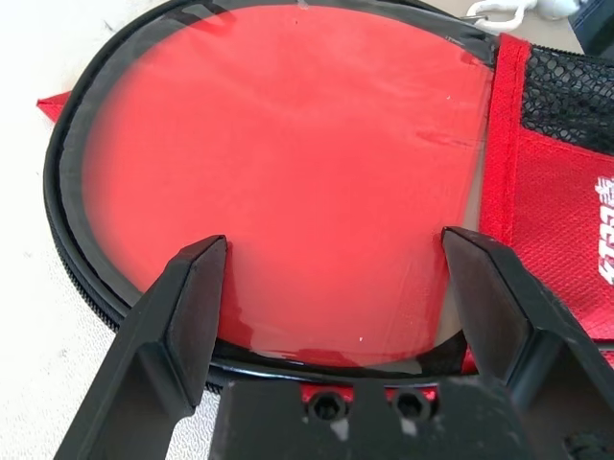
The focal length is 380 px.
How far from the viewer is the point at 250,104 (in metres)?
0.162

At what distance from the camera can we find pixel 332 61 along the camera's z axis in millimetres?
172

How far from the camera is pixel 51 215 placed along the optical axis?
5.16 inches

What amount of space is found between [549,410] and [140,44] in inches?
7.86

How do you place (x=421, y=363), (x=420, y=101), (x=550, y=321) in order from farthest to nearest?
(x=420, y=101) > (x=421, y=363) > (x=550, y=321)

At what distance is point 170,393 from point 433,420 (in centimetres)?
5.6

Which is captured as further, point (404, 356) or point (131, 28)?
point (131, 28)

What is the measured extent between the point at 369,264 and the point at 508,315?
5.6cm

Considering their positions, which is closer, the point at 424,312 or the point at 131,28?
the point at 424,312

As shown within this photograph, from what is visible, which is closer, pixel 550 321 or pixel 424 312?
pixel 550 321

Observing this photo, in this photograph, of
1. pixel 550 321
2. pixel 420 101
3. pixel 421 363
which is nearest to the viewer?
pixel 550 321

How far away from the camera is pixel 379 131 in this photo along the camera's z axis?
154mm

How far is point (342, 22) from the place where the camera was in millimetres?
180

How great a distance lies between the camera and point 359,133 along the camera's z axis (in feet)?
0.505

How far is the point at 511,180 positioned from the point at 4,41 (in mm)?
227

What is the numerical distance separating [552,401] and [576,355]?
12mm

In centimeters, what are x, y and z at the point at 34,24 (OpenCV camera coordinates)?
(-12.8, -9.8, 17.6)

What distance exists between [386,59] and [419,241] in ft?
0.293

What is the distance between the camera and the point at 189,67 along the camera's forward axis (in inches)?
6.67

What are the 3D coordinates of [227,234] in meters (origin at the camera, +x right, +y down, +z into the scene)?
(-0.028, 0.001, 0.134)

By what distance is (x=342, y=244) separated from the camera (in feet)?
0.437

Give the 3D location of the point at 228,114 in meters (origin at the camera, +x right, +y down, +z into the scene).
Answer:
(-0.033, -0.050, 0.160)

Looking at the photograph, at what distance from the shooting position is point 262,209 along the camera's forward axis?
0.455 ft
